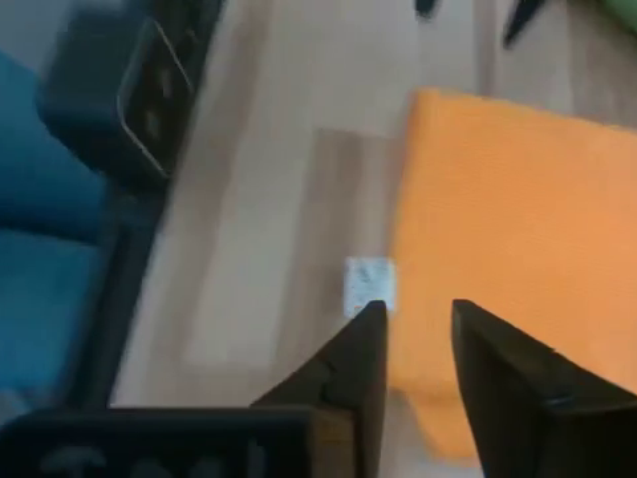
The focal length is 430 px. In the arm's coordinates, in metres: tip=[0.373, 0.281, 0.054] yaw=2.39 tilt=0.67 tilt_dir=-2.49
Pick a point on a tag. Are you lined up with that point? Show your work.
Tag: at (372, 282)
Spot straight below the gripper: (379, 338)
Gap right in the picture ≈ -0.003 m
Gap up in the picture ≈ 0.023 m
Picture right, in the arm's axes = (cos(yaw), sin(yaw)) = (cos(2.39), sin(2.39)) = (-0.731, 0.683)
Picture up, in the arm's axes = (-sin(yaw), cos(yaw)) = (-0.683, -0.731)
Move = gap right × picture right + gap up × picture up = -0.003 × (-0.731, 0.683) + 0.023 × (-0.683, -0.731) = (-0.014, -0.019) m
Target = tip + move = (0.373, 0.281) + (-0.014, -0.019) = (0.359, 0.262) m
Length of the move = √((-0.014)² + (-0.019)²) = 0.024 m
Lined up (within 0.02 m)? 0.024 ≥ 0.02, so no
